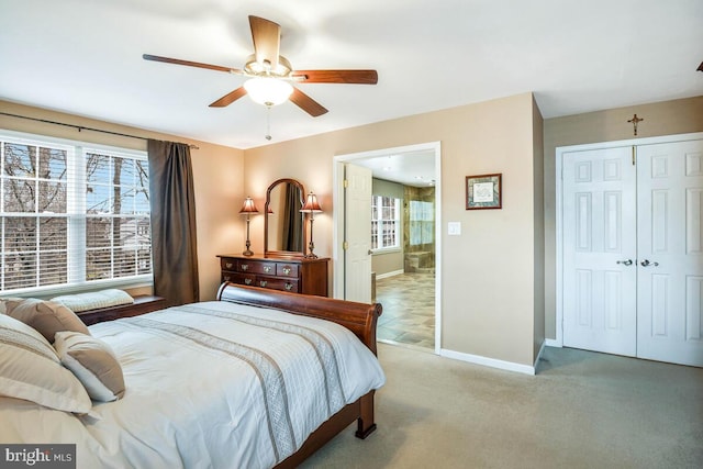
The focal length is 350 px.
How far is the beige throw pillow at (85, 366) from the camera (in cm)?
124.2
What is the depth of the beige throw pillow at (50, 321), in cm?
162.3
